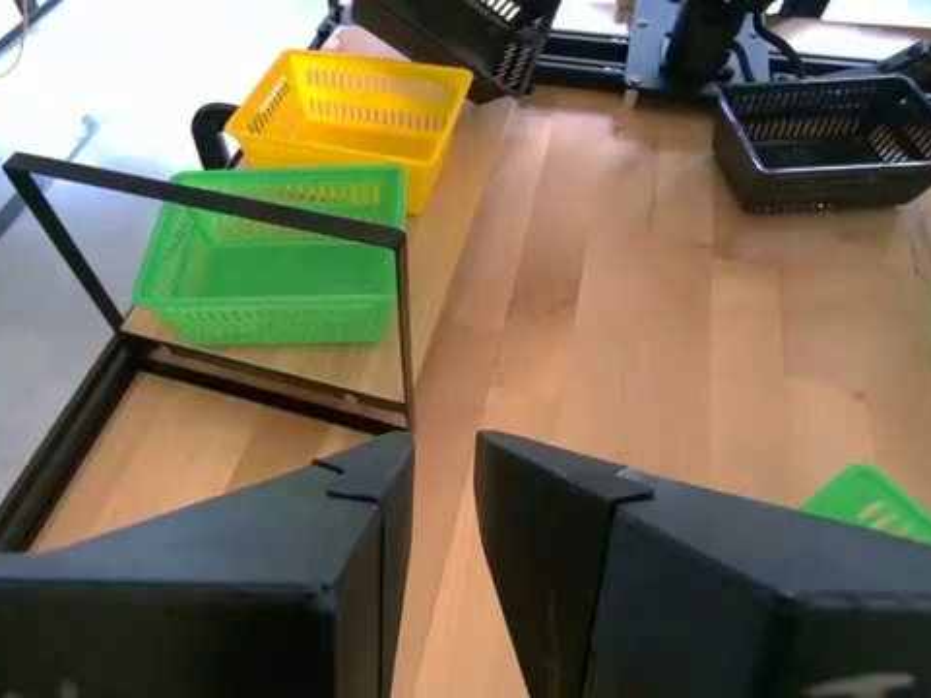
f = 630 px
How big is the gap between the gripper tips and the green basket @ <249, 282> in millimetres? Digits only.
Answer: 350
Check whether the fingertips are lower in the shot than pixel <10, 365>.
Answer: yes
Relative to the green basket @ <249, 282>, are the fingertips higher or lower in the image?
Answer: lower
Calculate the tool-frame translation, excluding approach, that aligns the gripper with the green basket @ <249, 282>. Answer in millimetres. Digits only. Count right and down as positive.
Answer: -106, 46
